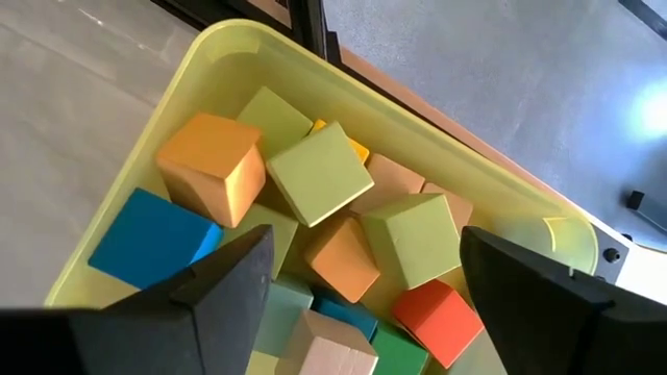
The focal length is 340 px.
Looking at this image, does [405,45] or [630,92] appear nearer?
[405,45]

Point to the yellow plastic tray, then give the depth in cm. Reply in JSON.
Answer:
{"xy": [490, 188], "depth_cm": 15.5}

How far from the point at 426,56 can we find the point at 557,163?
0.639 meters

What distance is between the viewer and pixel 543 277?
0.070 m

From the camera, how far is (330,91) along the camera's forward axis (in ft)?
0.435

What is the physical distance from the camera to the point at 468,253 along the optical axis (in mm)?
102

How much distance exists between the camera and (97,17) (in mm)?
168

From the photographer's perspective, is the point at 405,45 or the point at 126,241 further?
the point at 405,45

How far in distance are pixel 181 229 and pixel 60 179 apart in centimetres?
9.1

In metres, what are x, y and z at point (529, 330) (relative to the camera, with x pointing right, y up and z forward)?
(0.044, -0.032, 0.075)

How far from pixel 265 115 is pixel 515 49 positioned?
4.492 ft

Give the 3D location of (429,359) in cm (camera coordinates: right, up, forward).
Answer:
(5.2, -9.2, 18.1)

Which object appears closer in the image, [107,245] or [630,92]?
[107,245]

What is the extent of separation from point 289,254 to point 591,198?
1.524 metres

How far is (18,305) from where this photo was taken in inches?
6.19

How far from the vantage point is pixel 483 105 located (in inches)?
46.88

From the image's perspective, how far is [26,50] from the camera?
0.161 m

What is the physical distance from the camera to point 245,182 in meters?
0.130
